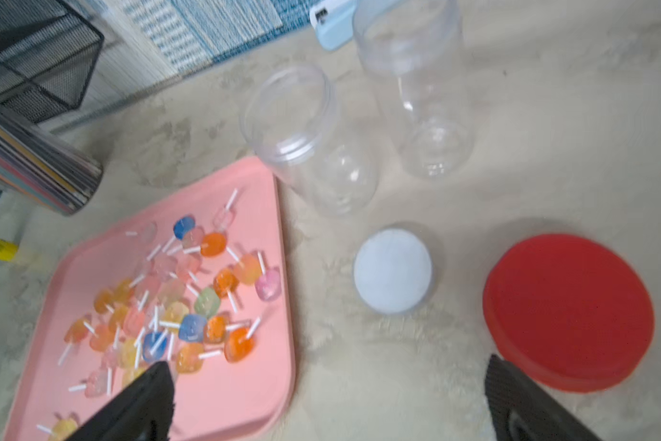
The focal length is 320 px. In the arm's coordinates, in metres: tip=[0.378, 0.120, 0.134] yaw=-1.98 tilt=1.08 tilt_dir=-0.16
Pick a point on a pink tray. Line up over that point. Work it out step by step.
Pink tray: pixel (226, 413)
Spot straight below the gripper: (417, 403)
Error right in the picture ≈ -0.137 m
Error up in the picture ≈ -0.006 m
Picture right, in the arm's axes = (cos(yaw), sin(yaw)) = (cos(-1.98), sin(-1.98)) = (-0.398, -0.917)
Picture up, in the arm's axes = (-sin(yaw), cos(yaw)) = (0.917, -0.398)
Move = error right × picture right + error up × picture up = -0.137 × (-0.398, -0.917) + (-0.006) × (0.917, -0.398) = (0.049, 0.128) m
New position = tip + move = (0.378, 0.120) + (0.049, 0.128) = (0.427, 0.248) m
Distance to move = √(0.049² + 0.128²) = 0.137 m
Lined up to begin with (within 0.02 m)? 0.137 ≥ 0.02, so no
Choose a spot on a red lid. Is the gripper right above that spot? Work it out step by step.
Red lid: pixel (568, 309)
Spot straight below the gripper: (417, 403)
Error right in the picture ≈ 0.082 m
Error up in the picture ≈ 0.034 m
Picture right, in the arm's axes = (cos(yaw), sin(yaw)) = (cos(-1.98), sin(-1.98)) = (-0.398, -0.917)
Picture up, in the arm's axes = (-sin(yaw), cos(yaw)) = (0.917, -0.398)
Move = error right × picture right + error up × picture up = 0.082 × (-0.398, -0.917) + 0.034 × (0.917, -0.398) = (-0.001, -0.089) m
New position = tip + move = (0.378, 0.120) + (-0.001, -0.089) = (0.377, 0.031) m
Distance to move = √((-0.001)² + (-0.089)²) = 0.089 m
Lined up (within 0.02 m)? 0.089 ≥ 0.02, so no
